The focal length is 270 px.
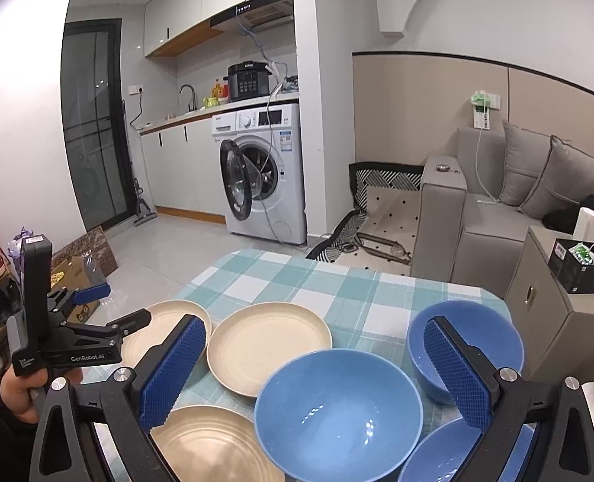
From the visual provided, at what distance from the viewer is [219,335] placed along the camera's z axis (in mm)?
415

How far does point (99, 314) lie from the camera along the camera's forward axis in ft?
3.752

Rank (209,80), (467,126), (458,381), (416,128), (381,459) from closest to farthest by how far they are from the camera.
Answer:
(458,381)
(381,459)
(467,126)
(416,128)
(209,80)

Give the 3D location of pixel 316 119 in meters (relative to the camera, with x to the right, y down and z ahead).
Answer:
(0.090, -0.621, 1.255)

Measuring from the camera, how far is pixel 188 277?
4.694 feet

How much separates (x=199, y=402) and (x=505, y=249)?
1.101m

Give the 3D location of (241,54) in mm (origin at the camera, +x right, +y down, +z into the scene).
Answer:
(-505, -1597, 1836)

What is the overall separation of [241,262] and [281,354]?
0.313 m

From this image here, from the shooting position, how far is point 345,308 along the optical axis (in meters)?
0.479

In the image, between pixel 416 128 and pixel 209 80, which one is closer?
pixel 416 128

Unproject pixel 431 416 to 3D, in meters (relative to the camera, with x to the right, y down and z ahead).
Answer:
(0.172, 0.231, 0.258)

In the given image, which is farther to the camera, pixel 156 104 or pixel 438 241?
pixel 156 104

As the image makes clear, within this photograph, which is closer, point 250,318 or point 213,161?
point 250,318

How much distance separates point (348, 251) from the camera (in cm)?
151.3

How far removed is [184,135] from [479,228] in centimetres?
203.3

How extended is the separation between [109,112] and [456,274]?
2.914 meters

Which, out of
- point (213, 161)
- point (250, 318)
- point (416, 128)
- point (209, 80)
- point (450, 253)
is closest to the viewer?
point (250, 318)

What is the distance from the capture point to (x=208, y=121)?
65.16 inches

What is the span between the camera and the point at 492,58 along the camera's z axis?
38.94 inches

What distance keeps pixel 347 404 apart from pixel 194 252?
1.612 m

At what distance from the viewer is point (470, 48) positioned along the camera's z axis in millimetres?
1042

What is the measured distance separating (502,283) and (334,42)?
150.4 centimetres

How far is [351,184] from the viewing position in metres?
1.784
